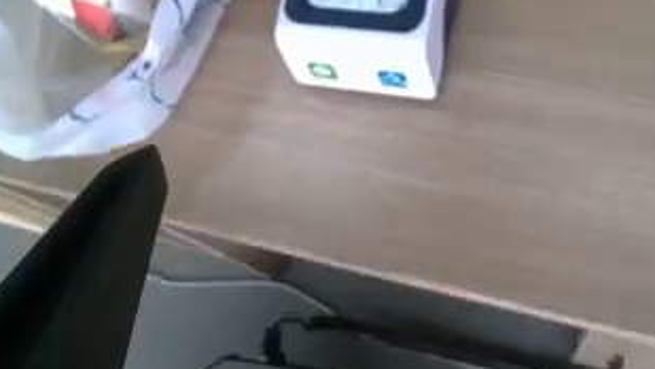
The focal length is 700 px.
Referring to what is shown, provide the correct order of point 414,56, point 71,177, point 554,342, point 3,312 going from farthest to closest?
point 554,342 → point 71,177 → point 414,56 → point 3,312

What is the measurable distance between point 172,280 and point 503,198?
95.2cm

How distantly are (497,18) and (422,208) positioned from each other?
0.441 ft

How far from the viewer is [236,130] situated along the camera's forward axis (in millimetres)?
468

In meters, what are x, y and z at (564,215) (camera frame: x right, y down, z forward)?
(0.137, 0.018, 0.390)

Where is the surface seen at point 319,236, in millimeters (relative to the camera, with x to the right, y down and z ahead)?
(-4, 33, 428)

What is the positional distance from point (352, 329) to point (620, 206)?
2.708ft

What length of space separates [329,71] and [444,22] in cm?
7.6

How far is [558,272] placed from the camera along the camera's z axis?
38.1 cm

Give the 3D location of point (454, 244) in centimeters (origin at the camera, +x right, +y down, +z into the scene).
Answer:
(7.5, 3.6, 40.2)

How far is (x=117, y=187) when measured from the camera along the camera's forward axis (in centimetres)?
10.7

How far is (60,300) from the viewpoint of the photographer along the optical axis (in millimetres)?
87

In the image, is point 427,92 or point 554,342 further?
point 554,342

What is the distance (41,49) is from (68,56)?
2.1 centimetres

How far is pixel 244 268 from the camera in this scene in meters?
1.222

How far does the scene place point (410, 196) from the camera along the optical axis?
41.9cm

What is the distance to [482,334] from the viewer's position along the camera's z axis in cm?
108.6

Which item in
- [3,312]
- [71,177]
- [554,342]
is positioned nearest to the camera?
[3,312]

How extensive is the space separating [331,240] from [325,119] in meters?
0.081

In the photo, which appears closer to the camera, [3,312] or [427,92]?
[3,312]

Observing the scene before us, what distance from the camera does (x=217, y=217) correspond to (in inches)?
17.77

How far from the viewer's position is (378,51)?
401 mm
